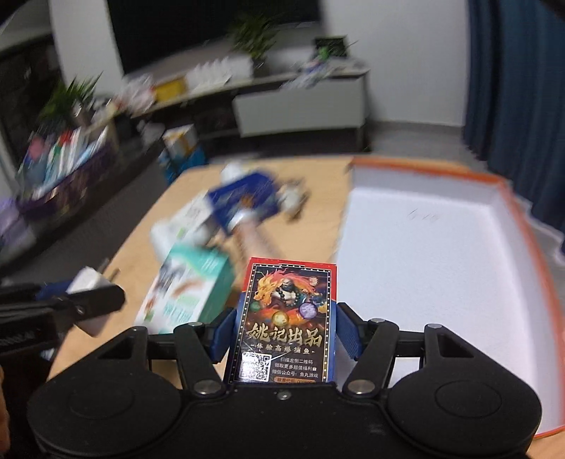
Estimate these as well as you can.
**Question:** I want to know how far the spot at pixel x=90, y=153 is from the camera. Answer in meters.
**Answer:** Around 0.477 meters

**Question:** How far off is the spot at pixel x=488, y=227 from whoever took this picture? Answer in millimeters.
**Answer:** Around 275 millimeters

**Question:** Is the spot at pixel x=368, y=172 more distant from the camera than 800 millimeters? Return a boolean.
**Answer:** False

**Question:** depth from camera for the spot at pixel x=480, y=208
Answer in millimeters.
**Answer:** Around 301 millimeters

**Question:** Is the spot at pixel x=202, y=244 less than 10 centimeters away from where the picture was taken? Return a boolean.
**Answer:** False

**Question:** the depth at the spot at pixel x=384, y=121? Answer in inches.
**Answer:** Around 59.6 inches

